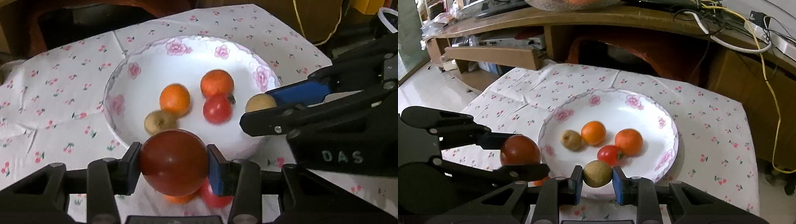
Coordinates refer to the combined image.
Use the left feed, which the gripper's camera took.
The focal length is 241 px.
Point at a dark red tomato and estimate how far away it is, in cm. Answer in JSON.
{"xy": [171, 159], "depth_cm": 12.6}
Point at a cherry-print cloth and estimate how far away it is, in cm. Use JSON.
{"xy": [41, 101], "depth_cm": 28.3}
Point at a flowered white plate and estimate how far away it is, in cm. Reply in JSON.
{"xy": [174, 47], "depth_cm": 30.6}
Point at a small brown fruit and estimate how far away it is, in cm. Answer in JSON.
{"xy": [258, 101], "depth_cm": 17.0}
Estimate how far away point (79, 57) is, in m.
0.34
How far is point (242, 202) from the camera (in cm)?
6.9
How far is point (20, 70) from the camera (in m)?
0.32
